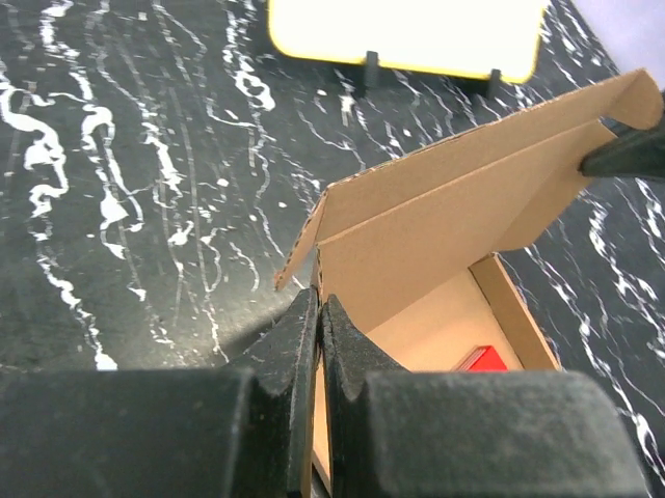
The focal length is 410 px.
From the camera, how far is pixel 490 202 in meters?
0.216

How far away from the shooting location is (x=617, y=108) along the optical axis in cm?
21.5

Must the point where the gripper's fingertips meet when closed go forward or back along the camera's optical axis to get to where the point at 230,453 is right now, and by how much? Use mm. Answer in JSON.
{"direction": "back", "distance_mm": 117}

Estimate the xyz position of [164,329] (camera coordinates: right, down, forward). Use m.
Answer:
(-0.105, 0.051, 0.266)

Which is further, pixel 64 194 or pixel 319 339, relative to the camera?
pixel 64 194

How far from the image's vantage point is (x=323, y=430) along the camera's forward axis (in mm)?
272

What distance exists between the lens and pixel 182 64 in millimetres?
337

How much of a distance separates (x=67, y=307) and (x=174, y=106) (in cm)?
17.1

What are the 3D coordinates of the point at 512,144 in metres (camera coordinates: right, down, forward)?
(0.082, -0.047, 0.177)

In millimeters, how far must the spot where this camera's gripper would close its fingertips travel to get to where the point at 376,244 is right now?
38

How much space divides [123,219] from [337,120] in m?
0.201

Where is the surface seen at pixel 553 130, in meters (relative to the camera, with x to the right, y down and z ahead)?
(0.108, -0.057, 0.190)

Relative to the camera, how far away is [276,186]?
12.92 inches

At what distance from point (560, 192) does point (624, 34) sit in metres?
0.530

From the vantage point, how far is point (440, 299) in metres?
0.335

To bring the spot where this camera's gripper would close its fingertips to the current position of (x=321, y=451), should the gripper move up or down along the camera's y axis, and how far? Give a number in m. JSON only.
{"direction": "down", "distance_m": 0.113}

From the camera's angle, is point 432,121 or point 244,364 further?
point 432,121

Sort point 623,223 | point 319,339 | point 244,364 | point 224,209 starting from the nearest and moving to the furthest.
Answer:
point 244,364, point 319,339, point 224,209, point 623,223

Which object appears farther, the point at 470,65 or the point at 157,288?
the point at 470,65

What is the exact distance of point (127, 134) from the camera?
11.84 inches

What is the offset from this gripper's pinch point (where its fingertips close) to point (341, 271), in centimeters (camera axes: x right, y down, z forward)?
(0.9, -1.1, 2.0)

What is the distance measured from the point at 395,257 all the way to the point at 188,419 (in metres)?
0.168

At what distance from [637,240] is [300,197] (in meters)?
0.400

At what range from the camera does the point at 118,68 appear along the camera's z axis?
1.038 feet

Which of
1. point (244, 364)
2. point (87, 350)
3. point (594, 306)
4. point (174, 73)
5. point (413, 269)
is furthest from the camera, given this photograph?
point (594, 306)

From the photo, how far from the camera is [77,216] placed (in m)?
0.270

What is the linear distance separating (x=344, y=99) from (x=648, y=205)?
15.75 inches
